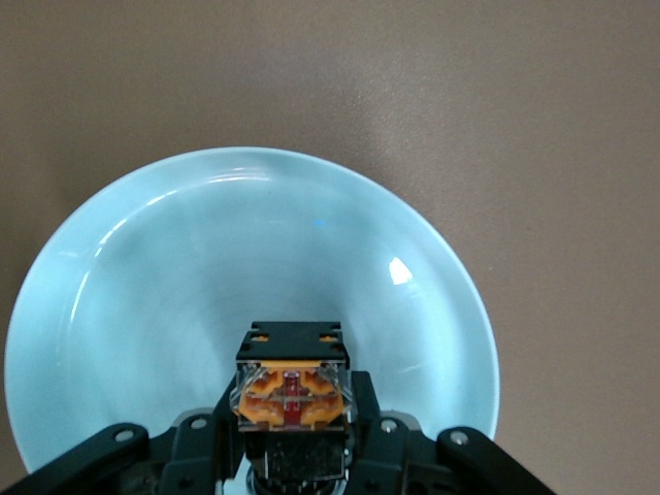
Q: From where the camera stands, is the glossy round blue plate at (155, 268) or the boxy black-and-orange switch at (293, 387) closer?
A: boxy black-and-orange switch
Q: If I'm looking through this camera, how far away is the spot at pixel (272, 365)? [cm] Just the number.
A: 11.8
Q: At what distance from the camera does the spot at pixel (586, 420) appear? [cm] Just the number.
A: 17.0
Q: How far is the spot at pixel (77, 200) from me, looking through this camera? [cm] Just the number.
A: 15.6
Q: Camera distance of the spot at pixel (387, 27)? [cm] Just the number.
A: 14.6
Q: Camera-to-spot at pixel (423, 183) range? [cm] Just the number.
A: 15.5
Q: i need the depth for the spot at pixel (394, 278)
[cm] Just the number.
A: 15.2
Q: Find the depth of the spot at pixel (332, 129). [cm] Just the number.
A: 15.2
